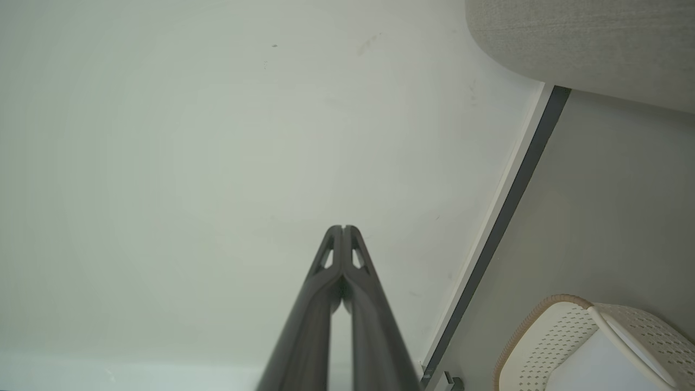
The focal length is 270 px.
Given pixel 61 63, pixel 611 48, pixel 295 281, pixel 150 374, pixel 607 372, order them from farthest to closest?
pixel 150 374
pixel 295 281
pixel 61 63
pixel 607 372
pixel 611 48

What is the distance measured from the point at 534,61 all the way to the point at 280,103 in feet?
1.36

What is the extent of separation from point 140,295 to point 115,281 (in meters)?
0.07

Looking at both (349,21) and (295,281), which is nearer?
(349,21)

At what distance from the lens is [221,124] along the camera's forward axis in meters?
0.53

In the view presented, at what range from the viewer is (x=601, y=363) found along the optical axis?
0.40 meters

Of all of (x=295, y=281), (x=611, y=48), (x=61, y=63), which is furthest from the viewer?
(x=295, y=281)

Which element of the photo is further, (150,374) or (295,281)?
(150,374)

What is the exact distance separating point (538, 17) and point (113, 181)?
790 mm

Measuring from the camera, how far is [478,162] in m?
0.61

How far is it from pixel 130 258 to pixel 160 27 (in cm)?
57.2

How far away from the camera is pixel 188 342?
0.88m

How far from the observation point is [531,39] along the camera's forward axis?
24.4 centimetres

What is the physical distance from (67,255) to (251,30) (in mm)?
764

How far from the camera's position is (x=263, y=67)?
482 mm

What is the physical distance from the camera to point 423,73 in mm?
502

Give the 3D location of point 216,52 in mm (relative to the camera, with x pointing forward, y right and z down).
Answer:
(467, -233, -295)

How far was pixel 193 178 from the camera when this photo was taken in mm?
591

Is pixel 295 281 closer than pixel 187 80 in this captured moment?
No

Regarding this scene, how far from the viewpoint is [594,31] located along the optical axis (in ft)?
0.59

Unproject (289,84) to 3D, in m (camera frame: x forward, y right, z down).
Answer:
(0.500, -0.109, -0.250)

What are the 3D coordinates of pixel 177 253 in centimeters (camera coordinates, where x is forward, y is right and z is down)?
(69.5, -44.7, 9.7)

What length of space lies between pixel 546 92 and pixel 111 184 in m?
0.96
